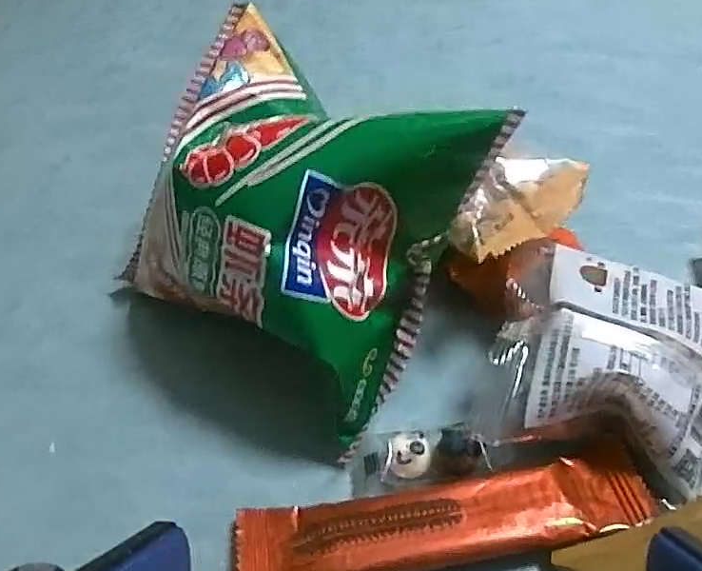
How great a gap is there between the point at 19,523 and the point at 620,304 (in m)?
0.207

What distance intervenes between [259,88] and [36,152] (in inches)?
6.99

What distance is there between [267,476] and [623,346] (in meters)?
0.115

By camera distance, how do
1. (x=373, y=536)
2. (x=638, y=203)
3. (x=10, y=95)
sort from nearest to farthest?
1. (x=373, y=536)
2. (x=638, y=203)
3. (x=10, y=95)

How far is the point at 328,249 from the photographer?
0.633 feet

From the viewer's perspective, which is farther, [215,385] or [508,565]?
[215,385]

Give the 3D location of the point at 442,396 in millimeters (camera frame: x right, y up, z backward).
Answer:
(30, -36, -227)

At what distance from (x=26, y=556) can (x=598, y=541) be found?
0.177 meters

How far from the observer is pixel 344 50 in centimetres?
36.9

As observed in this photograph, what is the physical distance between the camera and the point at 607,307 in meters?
0.200

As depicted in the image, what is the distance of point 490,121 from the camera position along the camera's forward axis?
0.582 ft

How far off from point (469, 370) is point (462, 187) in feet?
0.241

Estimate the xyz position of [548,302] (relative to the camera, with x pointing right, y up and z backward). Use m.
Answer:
(0.059, -0.005, -0.206)

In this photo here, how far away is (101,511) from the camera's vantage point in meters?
0.207

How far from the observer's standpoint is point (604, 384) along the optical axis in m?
0.185

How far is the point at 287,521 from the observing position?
0.636 ft

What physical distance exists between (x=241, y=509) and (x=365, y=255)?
0.271 ft

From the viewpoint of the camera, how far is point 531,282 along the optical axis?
0.214 metres

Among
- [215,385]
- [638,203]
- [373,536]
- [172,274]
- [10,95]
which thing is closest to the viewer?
[373,536]

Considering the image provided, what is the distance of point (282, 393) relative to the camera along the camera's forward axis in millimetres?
231

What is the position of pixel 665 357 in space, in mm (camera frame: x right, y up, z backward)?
(91, -20, -189)

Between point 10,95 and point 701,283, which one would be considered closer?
point 701,283

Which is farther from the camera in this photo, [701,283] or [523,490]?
[701,283]
